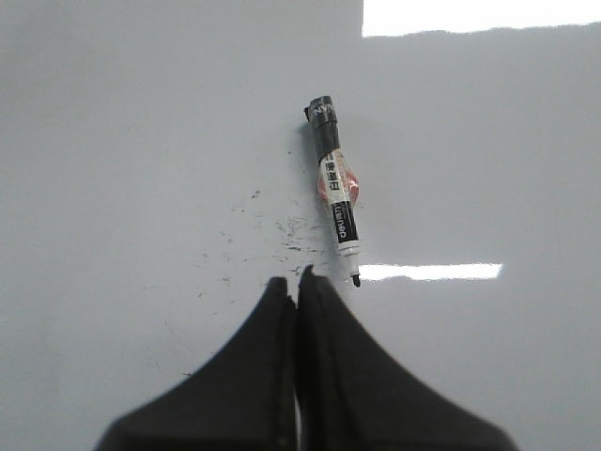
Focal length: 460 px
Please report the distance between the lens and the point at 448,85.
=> approximately 36.0 cm
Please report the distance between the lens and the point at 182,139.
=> approximately 36.1 cm
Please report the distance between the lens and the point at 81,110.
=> approximately 37.0 cm
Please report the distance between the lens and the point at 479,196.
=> approximately 34.0 cm
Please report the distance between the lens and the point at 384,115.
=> approximately 35.7 cm
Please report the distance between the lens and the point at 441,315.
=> approximately 32.2 cm
